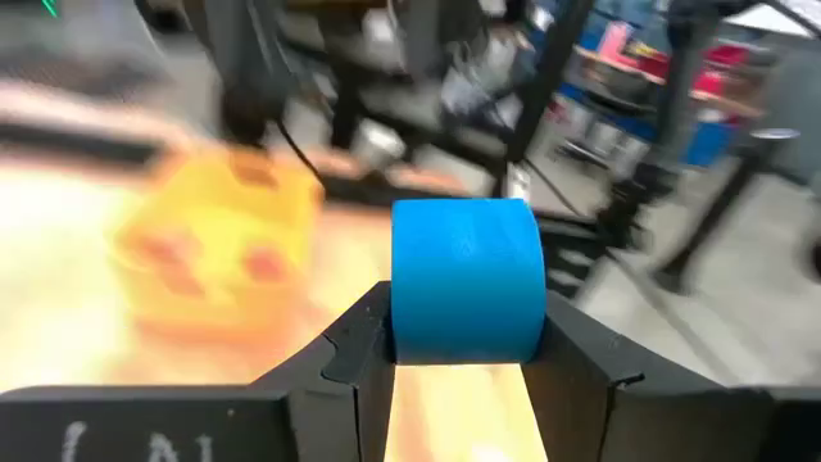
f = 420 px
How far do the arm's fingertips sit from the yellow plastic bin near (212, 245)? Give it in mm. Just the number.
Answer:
386
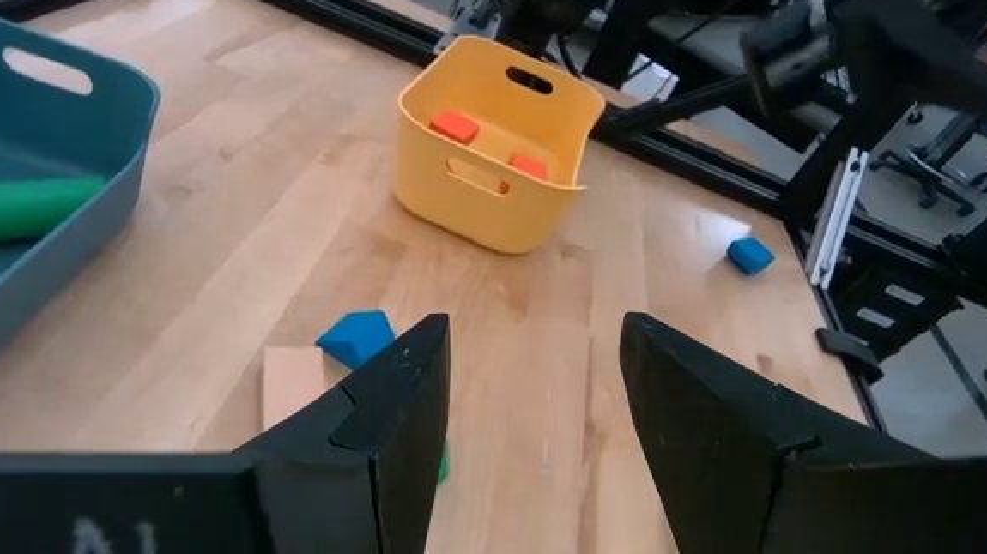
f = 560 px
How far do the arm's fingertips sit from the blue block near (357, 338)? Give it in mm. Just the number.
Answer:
200
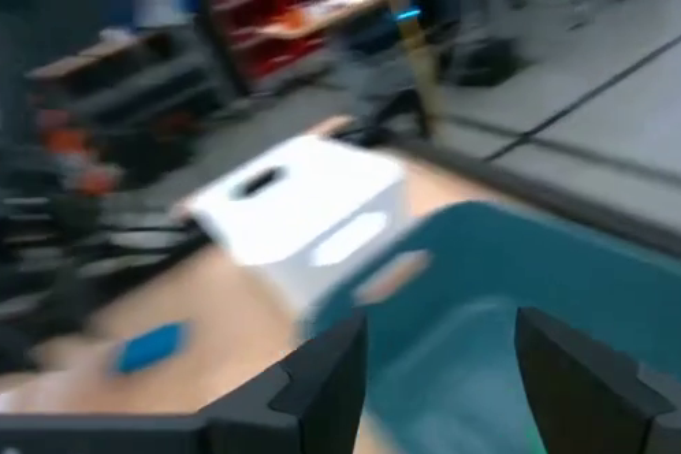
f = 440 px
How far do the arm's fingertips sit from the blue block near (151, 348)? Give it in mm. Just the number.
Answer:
367
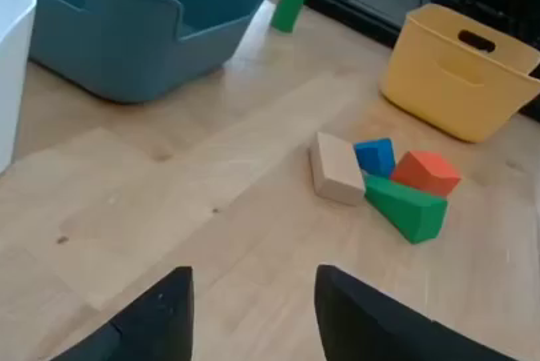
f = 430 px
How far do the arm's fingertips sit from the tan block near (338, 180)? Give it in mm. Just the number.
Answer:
183
